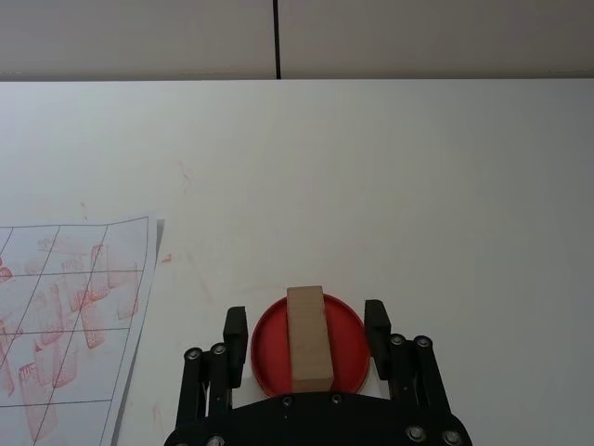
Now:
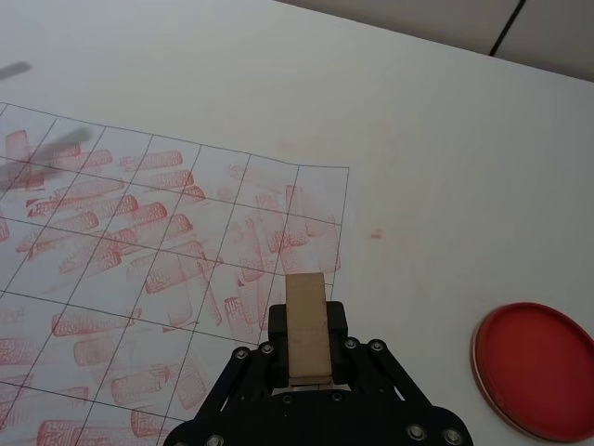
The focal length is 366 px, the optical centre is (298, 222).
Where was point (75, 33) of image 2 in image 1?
out of view
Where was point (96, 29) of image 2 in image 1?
out of view
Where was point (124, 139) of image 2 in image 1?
out of view
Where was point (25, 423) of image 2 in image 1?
out of view
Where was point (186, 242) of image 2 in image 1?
out of view
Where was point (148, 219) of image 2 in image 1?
out of view
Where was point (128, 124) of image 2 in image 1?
out of view
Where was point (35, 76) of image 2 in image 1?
out of view
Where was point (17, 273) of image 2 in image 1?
out of view
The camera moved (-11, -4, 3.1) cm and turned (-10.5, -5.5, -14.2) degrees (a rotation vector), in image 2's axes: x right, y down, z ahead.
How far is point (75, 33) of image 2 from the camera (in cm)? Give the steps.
In image 1: out of view, so can't triangulate
Depth by eye ≈ 26.2 cm
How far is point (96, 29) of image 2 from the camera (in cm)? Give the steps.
In image 1: out of view, so can't triangulate
Depth by eye ≈ 26.5 cm
